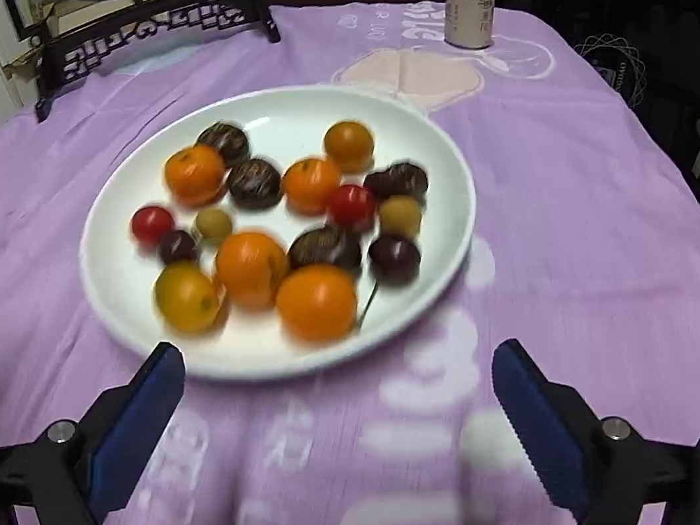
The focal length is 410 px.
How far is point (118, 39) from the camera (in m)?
0.510
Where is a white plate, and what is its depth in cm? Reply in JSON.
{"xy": [286, 122], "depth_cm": 33.6}
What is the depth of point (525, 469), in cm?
15.0
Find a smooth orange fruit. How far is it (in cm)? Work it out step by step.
Pixel: (315, 298)
Endpoints: (276, 303), (356, 303)
Size in pixels = 356 - 276 = 80 px
Physical size ≈ 3.9 cm
Distance from the camera = focal length * physical size / size in pixels = 410 * 3.9 / 80 = 20.0 cm
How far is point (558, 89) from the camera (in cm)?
37.7
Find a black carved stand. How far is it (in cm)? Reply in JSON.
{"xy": [227, 2], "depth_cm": 53.8}
